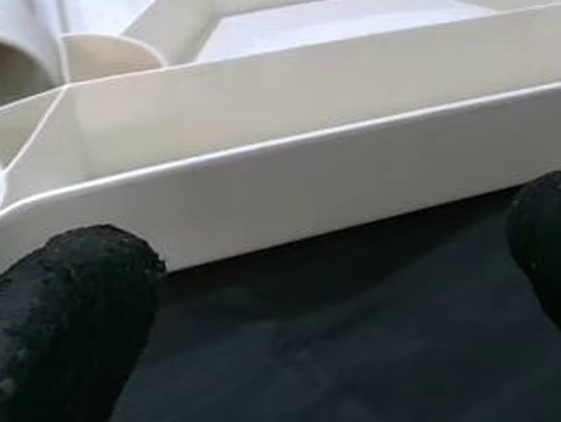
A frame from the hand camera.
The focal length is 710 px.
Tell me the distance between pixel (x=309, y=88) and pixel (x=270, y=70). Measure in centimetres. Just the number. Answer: 1.3
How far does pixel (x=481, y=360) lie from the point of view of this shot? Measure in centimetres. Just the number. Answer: 17.2
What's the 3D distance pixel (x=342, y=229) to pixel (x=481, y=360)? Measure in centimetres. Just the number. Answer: 5.5
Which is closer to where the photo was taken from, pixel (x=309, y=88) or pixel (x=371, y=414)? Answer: pixel (x=371, y=414)
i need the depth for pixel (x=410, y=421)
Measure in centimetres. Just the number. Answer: 16.0
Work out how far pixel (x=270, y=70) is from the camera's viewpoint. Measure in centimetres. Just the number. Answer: 21.4
